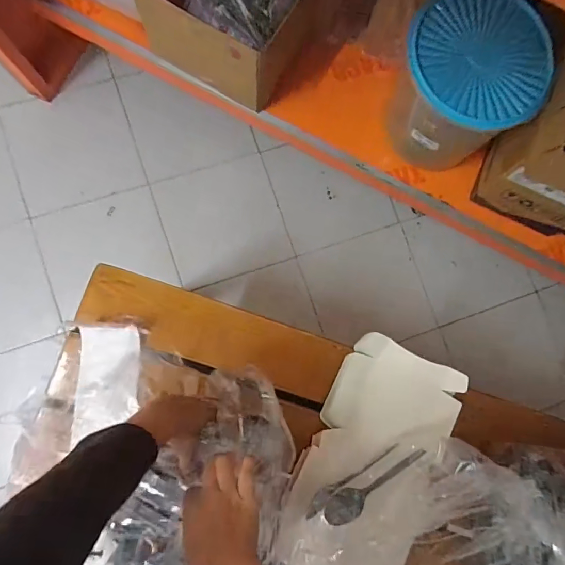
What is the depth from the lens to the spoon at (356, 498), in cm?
54.1
